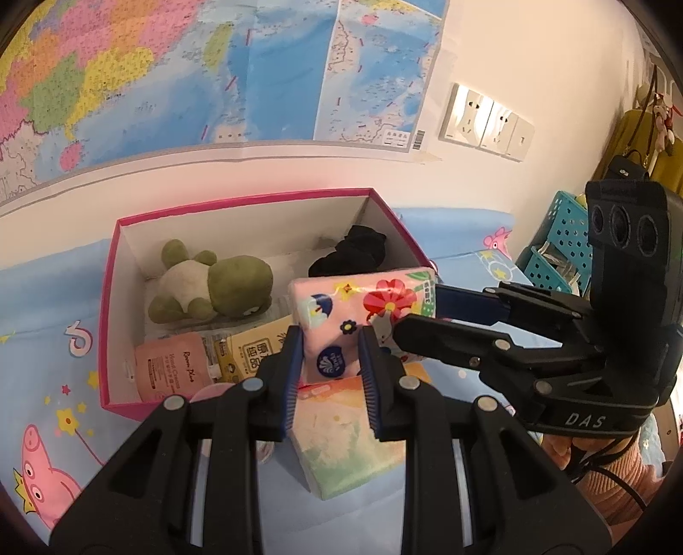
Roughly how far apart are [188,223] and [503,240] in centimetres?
61.9

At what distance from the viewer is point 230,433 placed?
2.18 inches

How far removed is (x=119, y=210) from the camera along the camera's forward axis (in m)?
0.222

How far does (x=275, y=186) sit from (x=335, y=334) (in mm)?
221

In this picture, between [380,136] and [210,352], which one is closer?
[210,352]

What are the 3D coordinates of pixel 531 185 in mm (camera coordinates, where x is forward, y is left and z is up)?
(463, -473, 197)

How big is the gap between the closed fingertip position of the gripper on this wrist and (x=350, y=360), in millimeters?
16

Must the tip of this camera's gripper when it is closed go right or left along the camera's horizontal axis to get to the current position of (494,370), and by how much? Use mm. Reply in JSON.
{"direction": "right", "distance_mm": 64}

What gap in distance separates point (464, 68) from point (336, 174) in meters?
0.234

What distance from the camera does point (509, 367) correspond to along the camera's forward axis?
0.256 feet

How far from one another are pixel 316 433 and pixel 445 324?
4.69 inches

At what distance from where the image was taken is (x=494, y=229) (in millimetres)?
476

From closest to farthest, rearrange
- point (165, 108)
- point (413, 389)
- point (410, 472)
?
point (410, 472) < point (413, 389) < point (165, 108)

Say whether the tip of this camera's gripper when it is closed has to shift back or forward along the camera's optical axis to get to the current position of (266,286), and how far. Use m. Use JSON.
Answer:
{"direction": "forward", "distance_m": 0.106}

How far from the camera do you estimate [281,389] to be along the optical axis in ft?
0.252

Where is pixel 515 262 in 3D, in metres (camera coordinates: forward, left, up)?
(0.746, -0.641, 0.022)

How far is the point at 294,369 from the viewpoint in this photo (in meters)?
0.093

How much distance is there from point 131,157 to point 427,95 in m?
0.344

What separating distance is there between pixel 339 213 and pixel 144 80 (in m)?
0.263

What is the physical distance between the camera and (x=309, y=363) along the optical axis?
0.383 feet

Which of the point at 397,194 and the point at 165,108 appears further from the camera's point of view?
the point at 397,194

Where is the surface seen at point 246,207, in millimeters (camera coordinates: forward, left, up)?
(248, 85, 61)

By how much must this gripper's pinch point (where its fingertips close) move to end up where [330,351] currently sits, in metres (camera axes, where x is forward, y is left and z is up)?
(-0.012, 0.000, -0.004)

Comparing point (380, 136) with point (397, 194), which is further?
point (397, 194)

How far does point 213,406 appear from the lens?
69 mm

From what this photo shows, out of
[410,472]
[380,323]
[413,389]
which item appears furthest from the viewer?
[380,323]

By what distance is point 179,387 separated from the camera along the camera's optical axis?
0.571 ft
